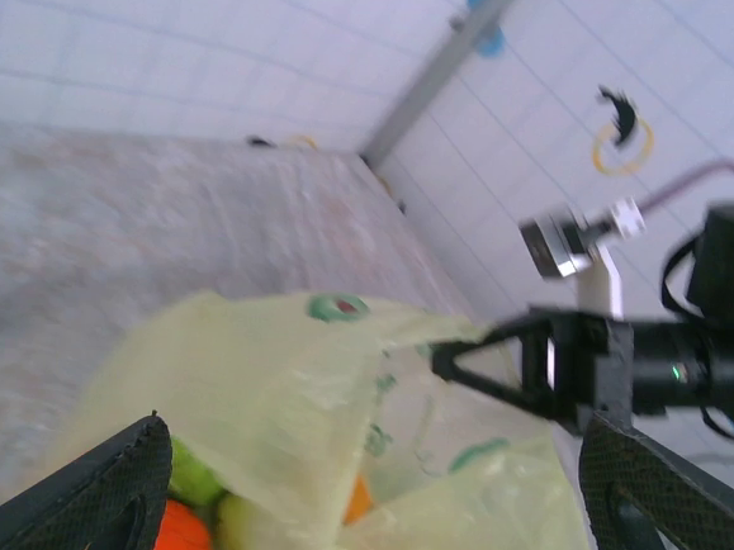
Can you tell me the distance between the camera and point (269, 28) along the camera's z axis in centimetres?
57.0

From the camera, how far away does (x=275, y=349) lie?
0.238 meters

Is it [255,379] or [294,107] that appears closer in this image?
[255,379]

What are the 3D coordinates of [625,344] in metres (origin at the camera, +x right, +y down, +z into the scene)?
(0.139, 0.037, 0.265)

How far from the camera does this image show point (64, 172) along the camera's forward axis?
1.517ft

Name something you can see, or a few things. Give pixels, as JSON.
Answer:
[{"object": "green fruit", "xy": [195, 469]}]

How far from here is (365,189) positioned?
0.797 metres

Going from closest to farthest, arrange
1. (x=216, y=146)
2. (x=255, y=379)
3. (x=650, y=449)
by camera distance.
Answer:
(x=650, y=449), (x=255, y=379), (x=216, y=146)

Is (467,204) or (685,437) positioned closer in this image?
(685,437)

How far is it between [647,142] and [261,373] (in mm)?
639

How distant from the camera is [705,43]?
1.976 feet

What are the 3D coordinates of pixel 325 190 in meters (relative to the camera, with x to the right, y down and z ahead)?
(-0.060, -0.122, 0.719)

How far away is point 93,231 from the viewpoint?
44.2 centimetres

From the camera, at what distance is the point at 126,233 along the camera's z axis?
0.462 metres

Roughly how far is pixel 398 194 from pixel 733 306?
26.18 inches

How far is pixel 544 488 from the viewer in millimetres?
249

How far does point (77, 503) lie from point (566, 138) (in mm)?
761

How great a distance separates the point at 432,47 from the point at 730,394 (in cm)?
65.8
